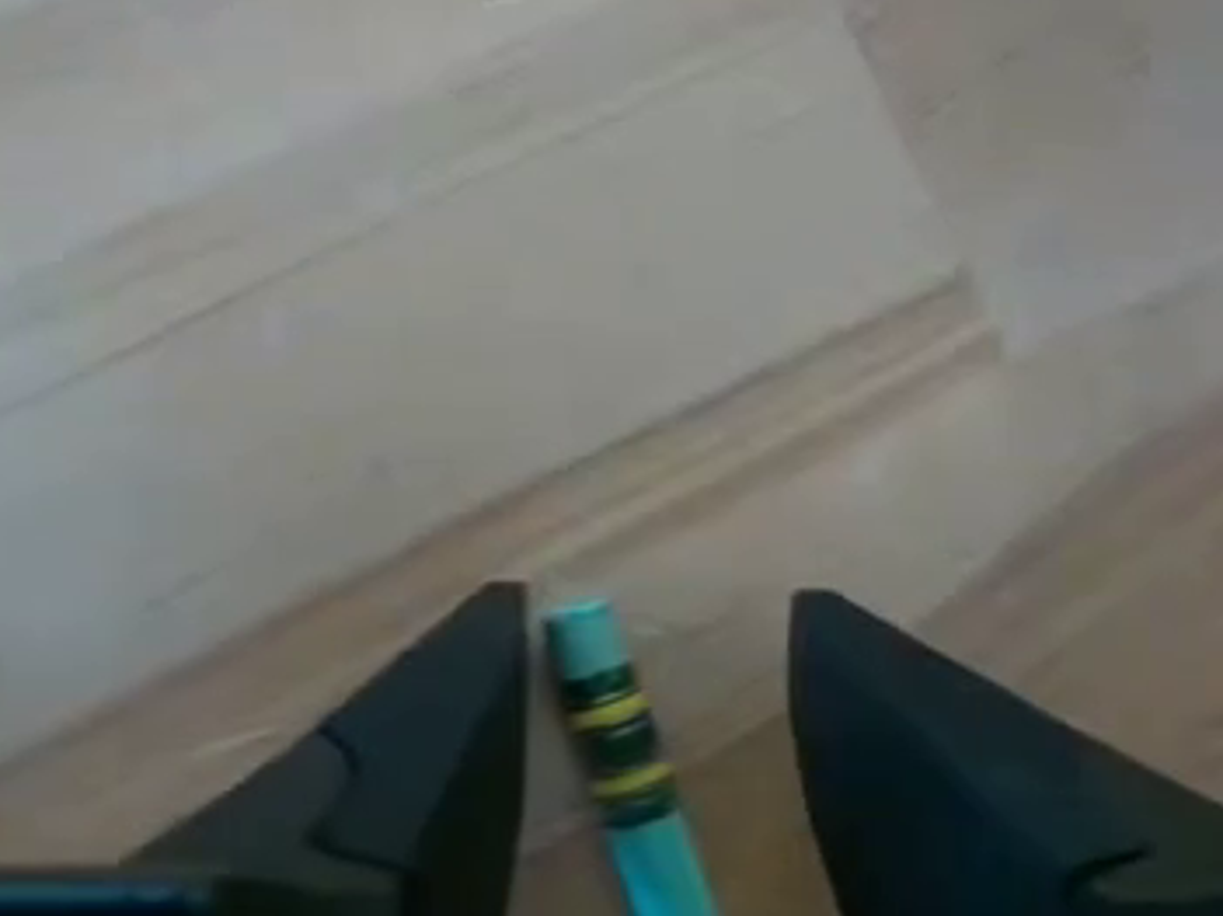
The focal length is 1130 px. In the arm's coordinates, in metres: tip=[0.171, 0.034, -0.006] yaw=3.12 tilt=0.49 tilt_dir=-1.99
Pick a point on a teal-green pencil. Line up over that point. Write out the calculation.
Teal-green pencil: at (628, 802)
Where the gripper would land: (671, 647)
Offset right in the image ≈ -0.005 m
Offset up in the image ≈ -0.014 m
Image right, in the arm's axes = (cos(yaw), sin(yaw)) = (cos(3.12), sin(3.12)) = (-1.000, 0.022)
Image up, in the arm's axes = (-sin(yaw), cos(yaw)) = (-0.022, -1.000)
Move = offset right * image right + offset up * image up = -0.005 * (-1.000, 0.022) + (-0.014) * (-0.022, -1.000) = (0.005, 0.014) m
Goal = tip + move = (0.171, 0.034) + (0.005, 0.014) = (0.176, 0.048) m
Length of the move = sqrt(0.005^2 + 0.014^2) = 0.015 m
Lined up before the move (within 0.02 m)? 0.015 < 0.02, so yes
